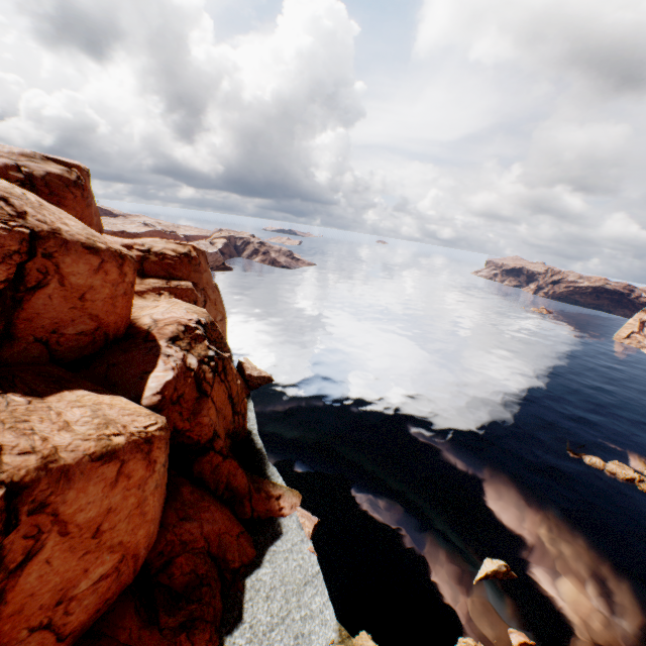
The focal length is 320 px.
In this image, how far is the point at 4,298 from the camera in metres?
20.3

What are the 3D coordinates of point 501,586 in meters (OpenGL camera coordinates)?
(14.94, -22.13, -27.08)

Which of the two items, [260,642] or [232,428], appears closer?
[260,642]

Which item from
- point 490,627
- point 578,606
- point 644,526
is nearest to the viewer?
point 490,627

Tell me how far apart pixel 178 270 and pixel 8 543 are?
3695 centimetres

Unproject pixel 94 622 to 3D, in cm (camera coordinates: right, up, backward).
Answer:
(-1248, -1633, -1762)

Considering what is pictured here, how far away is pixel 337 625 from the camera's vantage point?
22922 mm

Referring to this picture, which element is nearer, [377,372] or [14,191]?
[14,191]

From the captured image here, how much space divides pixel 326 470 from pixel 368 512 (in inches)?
251

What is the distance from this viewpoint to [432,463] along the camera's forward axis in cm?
3991

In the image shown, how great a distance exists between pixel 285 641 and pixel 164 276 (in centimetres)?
4070

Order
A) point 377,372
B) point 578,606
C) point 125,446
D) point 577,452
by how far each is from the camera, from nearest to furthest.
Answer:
point 125,446, point 578,606, point 577,452, point 377,372

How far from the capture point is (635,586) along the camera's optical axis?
2873 cm

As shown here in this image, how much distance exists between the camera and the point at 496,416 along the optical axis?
52406 mm

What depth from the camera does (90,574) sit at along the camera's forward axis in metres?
16.4

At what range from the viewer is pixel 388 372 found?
61.6 metres

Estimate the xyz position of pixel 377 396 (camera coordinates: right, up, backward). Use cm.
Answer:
(887, -1202, -5306)

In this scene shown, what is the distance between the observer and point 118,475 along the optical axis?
1730 cm

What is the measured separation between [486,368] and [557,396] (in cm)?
1328

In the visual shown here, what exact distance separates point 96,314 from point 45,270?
465cm

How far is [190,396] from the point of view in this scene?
2662 centimetres

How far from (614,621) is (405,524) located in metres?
16.8

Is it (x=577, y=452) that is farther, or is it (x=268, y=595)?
(x=577, y=452)
